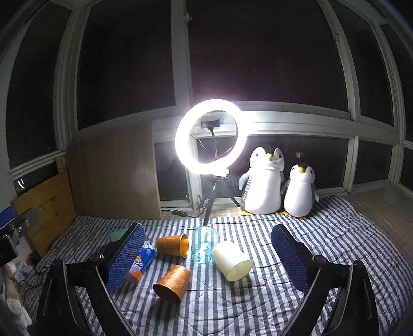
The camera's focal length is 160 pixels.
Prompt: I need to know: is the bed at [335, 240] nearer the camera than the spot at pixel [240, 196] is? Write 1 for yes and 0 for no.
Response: 1

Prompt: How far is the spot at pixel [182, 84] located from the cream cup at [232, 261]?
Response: 64.5 cm.

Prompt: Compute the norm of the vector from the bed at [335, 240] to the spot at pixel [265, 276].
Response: 28.0 cm.

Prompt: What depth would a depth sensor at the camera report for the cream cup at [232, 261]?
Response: 34.2 cm.

